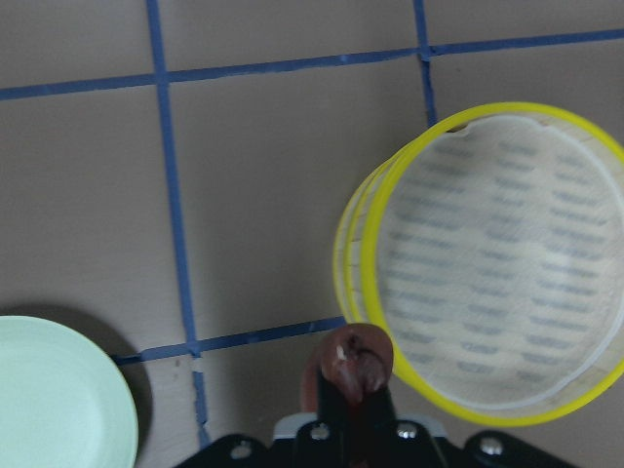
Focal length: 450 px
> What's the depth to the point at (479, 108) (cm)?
31.6cm
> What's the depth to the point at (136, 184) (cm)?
39.9cm
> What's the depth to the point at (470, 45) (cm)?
44.0cm
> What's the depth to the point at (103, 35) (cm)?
39.9cm
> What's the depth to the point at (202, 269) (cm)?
40.4cm
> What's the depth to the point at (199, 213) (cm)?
40.5cm
